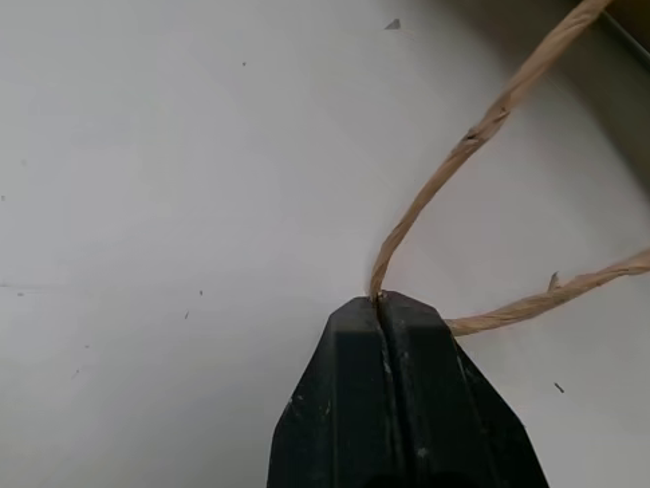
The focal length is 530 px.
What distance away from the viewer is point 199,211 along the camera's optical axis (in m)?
0.101

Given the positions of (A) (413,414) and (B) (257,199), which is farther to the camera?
(B) (257,199)

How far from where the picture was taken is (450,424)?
0.205 ft

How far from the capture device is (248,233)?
0.335ft

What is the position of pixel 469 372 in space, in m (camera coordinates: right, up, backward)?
(0.020, -0.017, -0.071)

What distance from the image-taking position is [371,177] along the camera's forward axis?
11.4 centimetres

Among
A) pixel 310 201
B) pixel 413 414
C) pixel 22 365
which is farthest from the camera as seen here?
pixel 310 201

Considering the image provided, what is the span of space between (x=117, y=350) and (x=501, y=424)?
0.063 m

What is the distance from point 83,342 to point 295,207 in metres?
0.046

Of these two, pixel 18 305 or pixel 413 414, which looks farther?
pixel 18 305

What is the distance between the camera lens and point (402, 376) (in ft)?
0.225

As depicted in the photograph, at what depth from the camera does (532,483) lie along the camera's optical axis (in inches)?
2.32

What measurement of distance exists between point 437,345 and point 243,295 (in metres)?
0.040

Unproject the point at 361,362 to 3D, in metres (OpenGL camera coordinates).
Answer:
(0.005, -0.016, -0.071)

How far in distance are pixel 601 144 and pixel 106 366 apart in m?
0.133

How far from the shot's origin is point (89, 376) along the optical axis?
8.7cm

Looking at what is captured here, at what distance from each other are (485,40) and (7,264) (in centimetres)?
12.8

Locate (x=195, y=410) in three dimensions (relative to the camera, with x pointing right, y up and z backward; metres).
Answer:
(-0.022, -0.028, -0.088)

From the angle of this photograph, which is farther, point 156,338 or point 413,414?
point 156,338

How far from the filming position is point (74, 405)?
0.084 meters

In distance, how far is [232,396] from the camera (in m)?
0.091

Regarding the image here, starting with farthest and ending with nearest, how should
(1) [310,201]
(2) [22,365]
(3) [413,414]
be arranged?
(1) [310,201], (2) [22,365], (3) [413,414]

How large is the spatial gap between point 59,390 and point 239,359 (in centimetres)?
3.0
